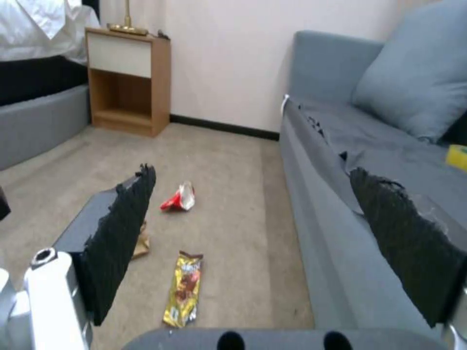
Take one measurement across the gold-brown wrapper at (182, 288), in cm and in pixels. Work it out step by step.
Real size ≈ 7.6 cm
Edges: (171, 286), (198, 293)
Size in the image = sqrt((198 - 171)^2 + (293 - 286)^2) = 28 px
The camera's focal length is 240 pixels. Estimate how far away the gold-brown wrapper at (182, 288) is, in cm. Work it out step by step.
Distance from the camera = focal length * real size / size in the image = 240 * 7.6 / 28 = 65.1 cm
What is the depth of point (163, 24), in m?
1.614
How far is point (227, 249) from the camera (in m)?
0.800
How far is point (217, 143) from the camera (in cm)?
155.3
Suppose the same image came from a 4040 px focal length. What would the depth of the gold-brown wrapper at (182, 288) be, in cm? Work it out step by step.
Distance from the camera = focal length * real size / size in the image = 4040 * 7.6 / 28 = 1096.6 cm
